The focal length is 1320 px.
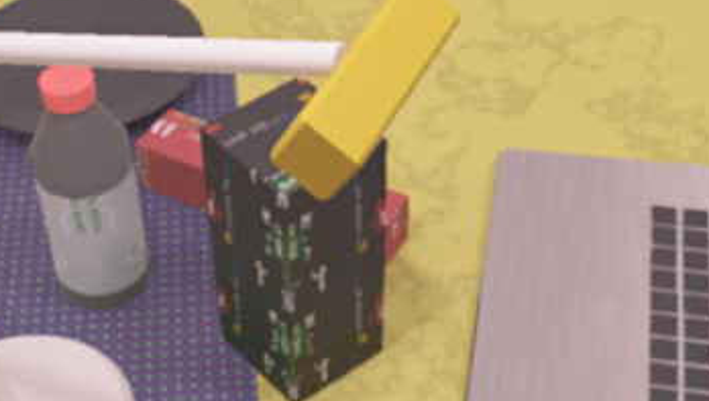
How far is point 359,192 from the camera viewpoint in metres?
0.690

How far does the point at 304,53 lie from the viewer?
0.460 meters

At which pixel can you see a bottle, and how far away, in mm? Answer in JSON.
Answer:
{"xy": [88, 194], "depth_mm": 753}

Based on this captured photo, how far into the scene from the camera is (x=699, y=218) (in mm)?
861

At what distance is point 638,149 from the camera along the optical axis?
3.052 ft

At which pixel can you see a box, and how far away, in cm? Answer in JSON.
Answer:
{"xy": [294, 251], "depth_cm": 68.0}

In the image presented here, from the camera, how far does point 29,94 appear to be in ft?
3.199

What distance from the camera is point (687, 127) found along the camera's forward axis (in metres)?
0.947
